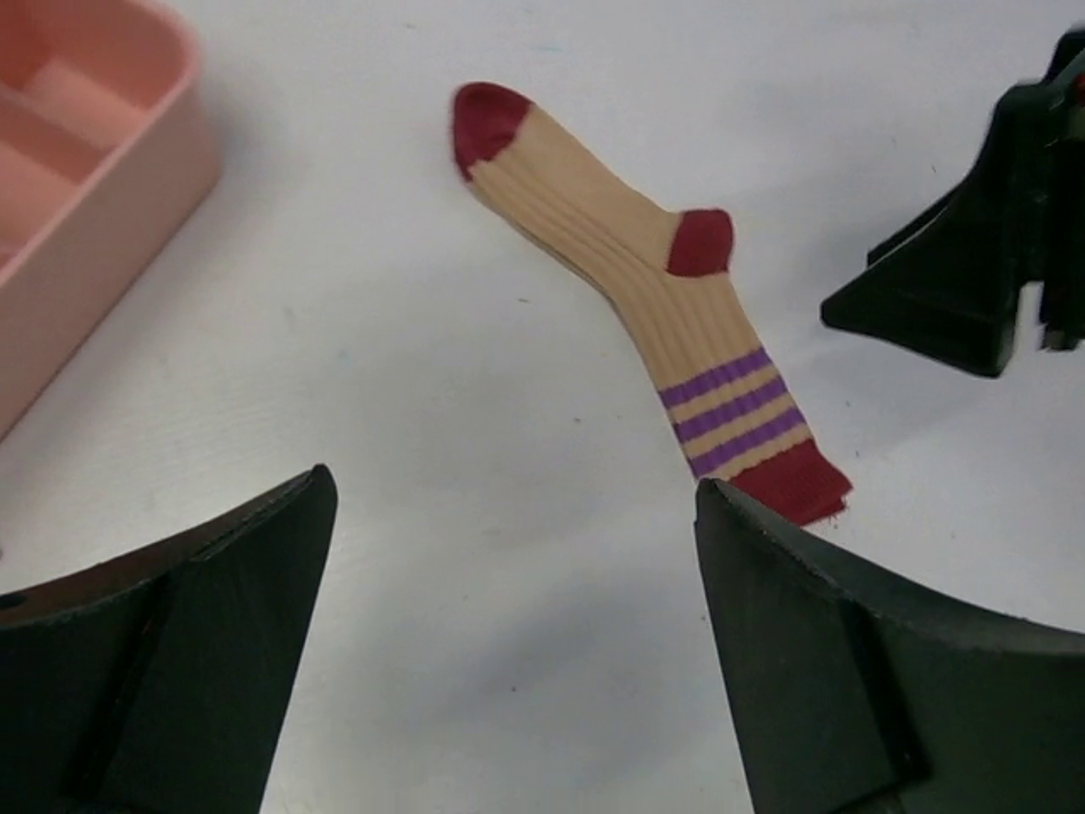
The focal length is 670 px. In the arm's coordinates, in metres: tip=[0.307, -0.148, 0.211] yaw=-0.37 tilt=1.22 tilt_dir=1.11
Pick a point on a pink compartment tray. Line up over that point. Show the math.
Pink compartment tray: at (122, 109)
Where the gripper would land: (431, 568)
Offset right in the picture ≈ -0.181 m
Offset up in the picture ≈ 0.230 m
Picture right, in the arm's axes = (cos(yaw), sin(yaw)) = (cos(-0.37), sin(-0.37)) = (0.932, -0.362)
Picture up, in the arm's axes = (-sin(yaw), cos(yaw)) = (0.362, 0.932)
Move = offset right × picture right + offset up × picture up = -0.181 × (0.932, -0.362) + 0.230 × (0.362, 0.932) = (-0.085, 0.280) m
Target = tip + move = (0.307, -0.148) + (-0.085, 0.280) = (0.222, 0.132) m
Length of the move = √((-0.085)² + 0.280²) = 0.293 m
Lined up before moving (within 0.02 m)? 0.293 ≥ 0.02, so no
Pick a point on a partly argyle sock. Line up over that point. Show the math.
Partly argyle sock: at (656, 262)
Where the gripper would land: (431, 568)
Offset right in the picture ≈ 0.118 m
Offset up in the picture ≈ 0.181 m
Picture right, in the arm's axes = (cos(yaw), sin(yaw)) = (cos(-0.37), sin(-0.37)) = (0.932, -0.362)
Picture up, in the arm's axes = (-sin(yaw), cos(yaw)) = (0.362, 0.932)
Move = offset right × picture right + offset up × picture up = 0.118 × (0.932, -0.362) + 0.181 × (0.362, 0.932) = (0.175, 0.126) m
Target = tip + move = (0.307, -0.148) + (0.175, 0.126) = (0.482, -0.022) m
Length of the move = √(0.175² + 0.126²) = 0.216 m
Lined up before moving (within 0.02 m)? 0.216 ≥ 0.02, so no
